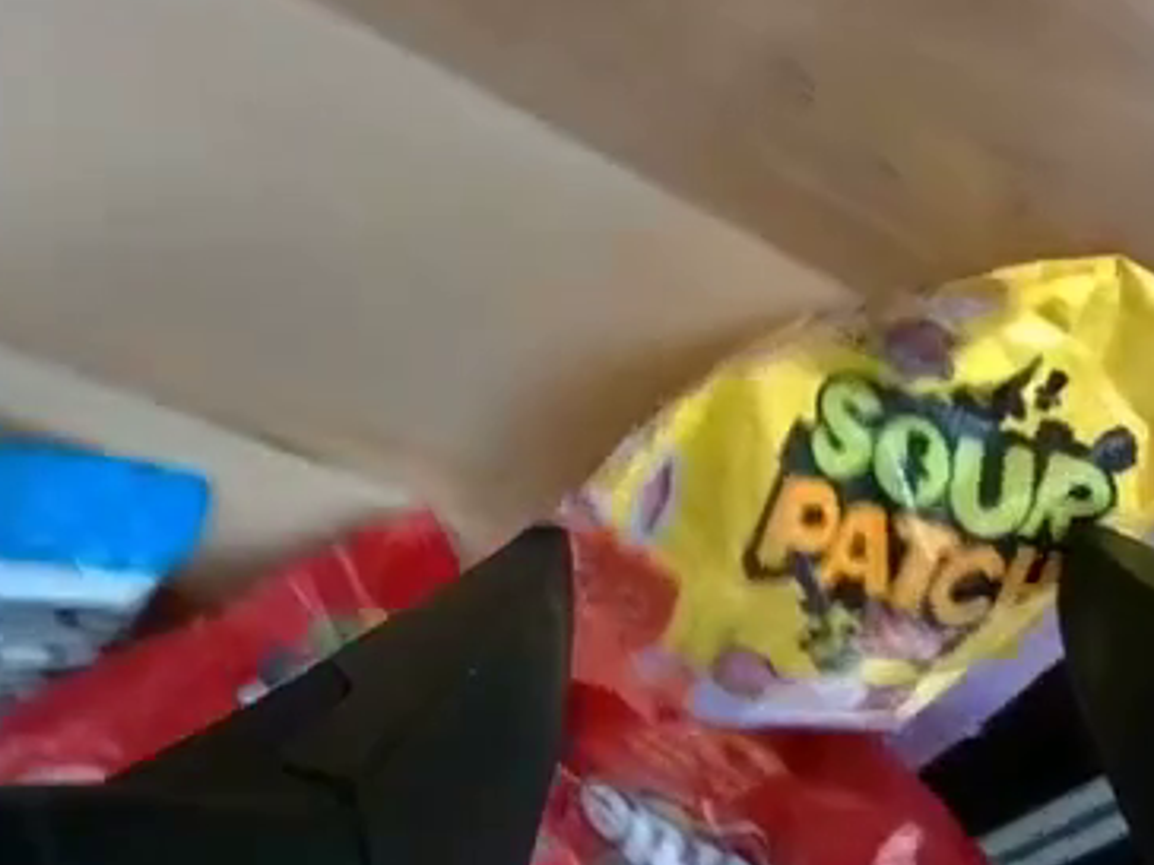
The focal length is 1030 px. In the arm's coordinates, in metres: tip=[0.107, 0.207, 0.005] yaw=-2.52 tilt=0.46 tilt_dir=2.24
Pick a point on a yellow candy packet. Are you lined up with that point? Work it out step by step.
Yellow candy packet: at (851, 492)
Where the gripper would land: (831, 555)
Gap right in the image: about 0.002 m
Gap up in the image: about 0.007 m
Image right, in the arm's axes = (cos(yaw), sin(yaw)) = (cos(-2.52), sin(-2.52)) = (-0.813, -0.582)
Image up, in the arm's axes = (-sin(yaw), cos(yaw)) = (0.582, -0.813)
Move = gap right * image right + gap up * image up = 0.002 * (-0.813, -0.582) + 0.007 * (0.582, -0.813) = (0.002, -0.007) m
Goal = tip + move = (0.107, 0.207) + (0.002, -0.007) = (0.109, 0.200) m
Length of the move = sqrt(0.002^2 + (-0.007)^2) = 0.007 m
Lined up (within 0.02 m)? 0.007 < 0.02, so yes
